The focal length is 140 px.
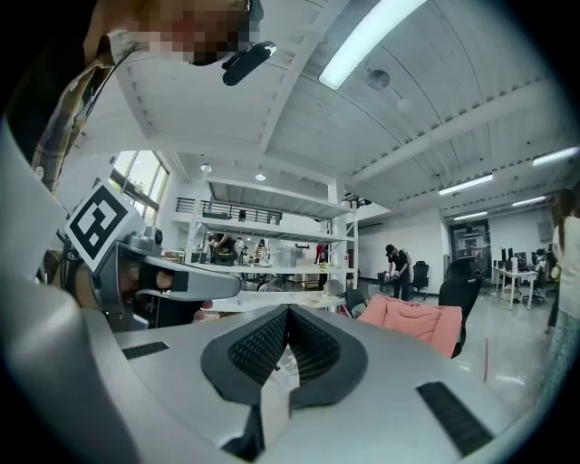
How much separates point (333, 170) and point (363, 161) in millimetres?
608

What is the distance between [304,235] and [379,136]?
73.87 inches

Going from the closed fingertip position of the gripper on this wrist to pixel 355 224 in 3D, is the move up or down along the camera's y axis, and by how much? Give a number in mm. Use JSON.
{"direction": "up", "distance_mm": 203}

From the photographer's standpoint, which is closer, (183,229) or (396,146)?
(396,146)

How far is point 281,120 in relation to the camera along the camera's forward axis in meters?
1.543

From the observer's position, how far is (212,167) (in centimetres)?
480.4

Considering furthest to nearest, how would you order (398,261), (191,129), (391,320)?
(398,261)
(191,129)
(391,320)

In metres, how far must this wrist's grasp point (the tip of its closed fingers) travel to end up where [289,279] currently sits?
4.694

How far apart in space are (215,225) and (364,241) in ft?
18.711

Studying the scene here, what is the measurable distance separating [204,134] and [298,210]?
1976 millimetres

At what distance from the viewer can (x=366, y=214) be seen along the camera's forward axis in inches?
173.79

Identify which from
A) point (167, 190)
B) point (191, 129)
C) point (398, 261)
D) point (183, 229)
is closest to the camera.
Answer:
point (191, 129)

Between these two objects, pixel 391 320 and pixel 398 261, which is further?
pixel 398 261

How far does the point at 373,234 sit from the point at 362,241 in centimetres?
58.0

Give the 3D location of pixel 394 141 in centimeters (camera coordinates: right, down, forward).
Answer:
(161.5, -144.4, 156.3)

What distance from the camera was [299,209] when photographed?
6.561ft

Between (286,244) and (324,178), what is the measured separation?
165.0 centimetres

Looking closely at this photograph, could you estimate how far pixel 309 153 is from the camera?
2.161 meters

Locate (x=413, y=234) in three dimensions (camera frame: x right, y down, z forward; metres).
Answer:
(4.169, -0.018, 3.693)

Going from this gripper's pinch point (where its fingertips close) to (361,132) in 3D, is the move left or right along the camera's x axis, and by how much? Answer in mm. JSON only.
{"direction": "right", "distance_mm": 1033}

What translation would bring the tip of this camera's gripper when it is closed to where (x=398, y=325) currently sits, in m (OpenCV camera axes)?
(0.705, 0.537, 0.540)

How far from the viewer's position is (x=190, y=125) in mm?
1446

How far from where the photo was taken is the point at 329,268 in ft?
5.191

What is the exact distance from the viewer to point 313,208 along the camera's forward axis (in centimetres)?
191.9

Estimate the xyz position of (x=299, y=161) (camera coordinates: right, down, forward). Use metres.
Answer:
(0.157, -1.268, 2.196)

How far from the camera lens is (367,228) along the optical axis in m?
5.332

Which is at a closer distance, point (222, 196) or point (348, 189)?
point (222, 196)
